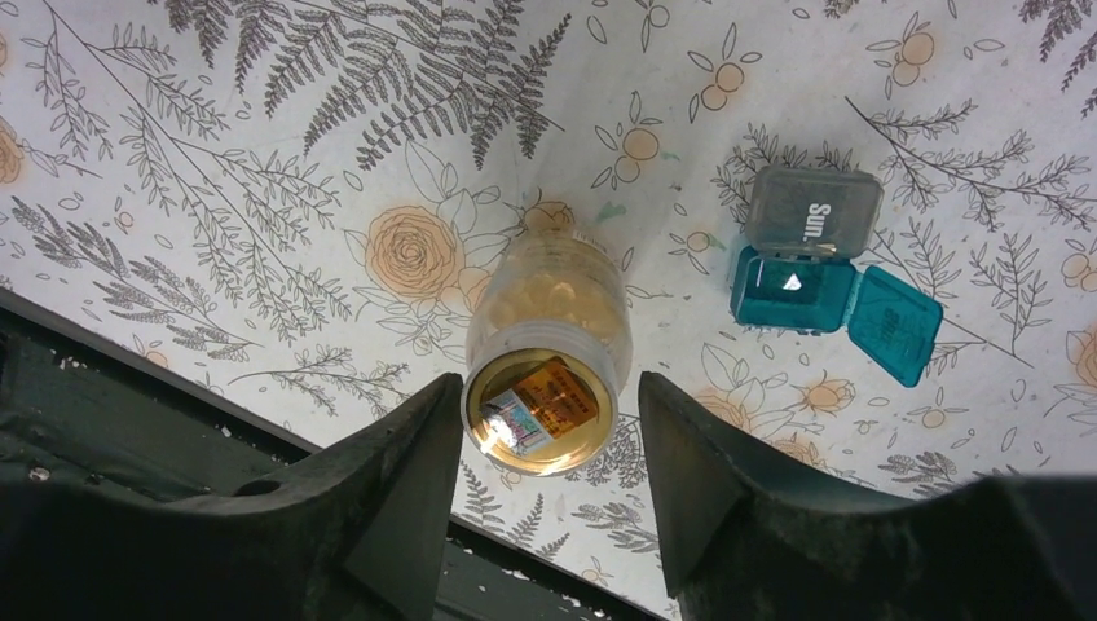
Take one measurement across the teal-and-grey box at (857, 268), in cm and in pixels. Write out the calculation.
True size: about 5.8 cm
Opposite edges: (747, 227), (929, 296)
Apparent size = sqrt((929 - 747)^2 + (296 - 227)^2) = 195 px
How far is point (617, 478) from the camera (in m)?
0.263
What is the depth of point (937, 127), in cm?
19.2
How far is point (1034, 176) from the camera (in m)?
0.196
